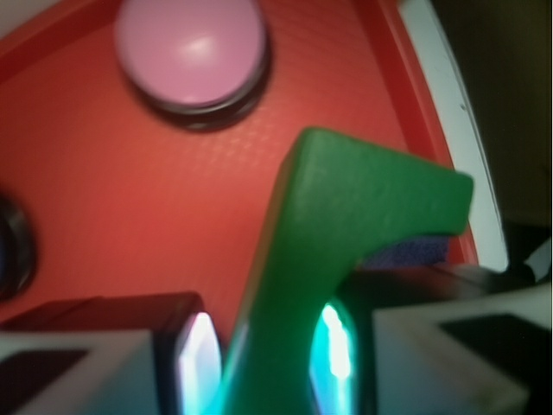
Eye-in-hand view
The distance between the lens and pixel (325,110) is 178 millimetres.
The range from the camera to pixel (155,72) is 137 millimetres.
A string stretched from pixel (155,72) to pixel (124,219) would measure 93 millimetres.
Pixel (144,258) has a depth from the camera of 185 millimetres.
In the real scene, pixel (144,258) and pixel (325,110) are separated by 150 millimetres, point to point.
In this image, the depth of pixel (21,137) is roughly 169 millimetres.
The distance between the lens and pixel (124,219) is 181 millimetres.
